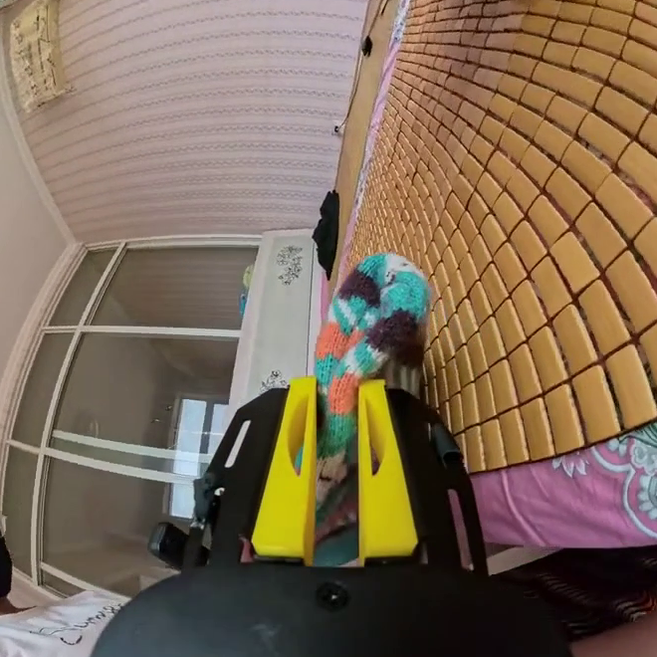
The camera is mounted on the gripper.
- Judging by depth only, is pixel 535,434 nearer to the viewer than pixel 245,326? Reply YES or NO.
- YES
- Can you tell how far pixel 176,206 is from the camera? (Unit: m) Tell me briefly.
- The depth is 1.97 meters.
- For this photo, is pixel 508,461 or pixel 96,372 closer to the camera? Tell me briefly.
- Pixel 508,461 is nearer the lens.
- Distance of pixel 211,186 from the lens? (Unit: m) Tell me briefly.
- Roughly 1.88 meters from the viewpoint.
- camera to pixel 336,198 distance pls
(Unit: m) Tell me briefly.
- Around 1.63 meters.
